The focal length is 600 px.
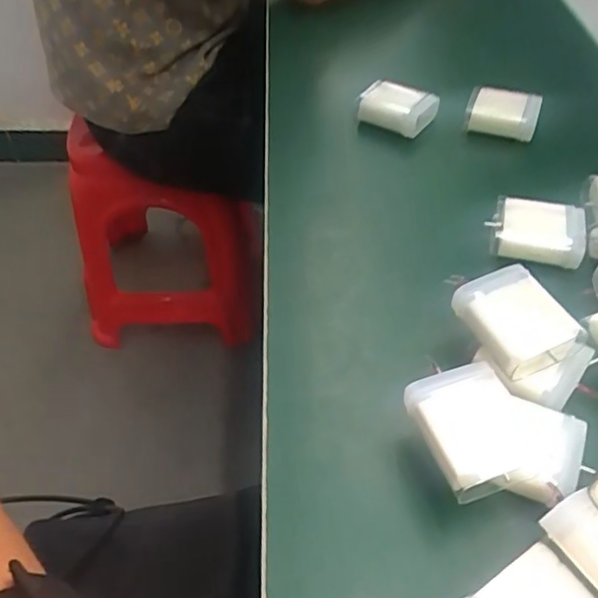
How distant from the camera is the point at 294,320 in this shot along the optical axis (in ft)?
1.09

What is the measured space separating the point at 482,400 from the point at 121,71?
0.80 meters

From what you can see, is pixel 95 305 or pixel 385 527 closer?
pixel 385 527

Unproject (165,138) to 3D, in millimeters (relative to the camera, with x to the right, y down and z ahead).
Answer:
(-189, -227, 841)

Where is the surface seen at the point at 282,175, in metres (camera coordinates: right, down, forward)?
(-0.012, -0.087, 0.418)

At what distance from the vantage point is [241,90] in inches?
30.51

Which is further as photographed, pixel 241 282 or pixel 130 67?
pixel 241 282

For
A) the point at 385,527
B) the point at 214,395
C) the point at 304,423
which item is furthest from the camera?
the point at 214,395

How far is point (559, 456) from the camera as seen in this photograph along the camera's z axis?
25.5 centimetres

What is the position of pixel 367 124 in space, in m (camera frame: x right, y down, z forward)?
(0.052, -0.131, 0.446)

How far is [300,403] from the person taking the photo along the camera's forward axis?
29.4 centimetres

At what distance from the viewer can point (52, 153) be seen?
67.41 inches

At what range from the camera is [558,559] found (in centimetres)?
23.0

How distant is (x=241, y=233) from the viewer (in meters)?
1.02

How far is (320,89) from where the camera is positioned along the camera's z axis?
52.6cm

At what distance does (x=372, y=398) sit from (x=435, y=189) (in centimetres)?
24.8

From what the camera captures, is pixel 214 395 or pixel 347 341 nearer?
pixel 347 341

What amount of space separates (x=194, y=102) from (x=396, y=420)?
2.061ft

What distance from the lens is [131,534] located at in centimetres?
42.4

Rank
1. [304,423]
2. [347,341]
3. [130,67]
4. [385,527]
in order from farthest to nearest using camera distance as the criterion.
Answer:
1. [130,67]
2. [347,341]
3. [304,423]
4. [385,527]

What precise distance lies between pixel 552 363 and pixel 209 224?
0.78 meters

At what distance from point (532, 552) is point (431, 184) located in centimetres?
31.6

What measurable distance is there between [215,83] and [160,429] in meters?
0.84
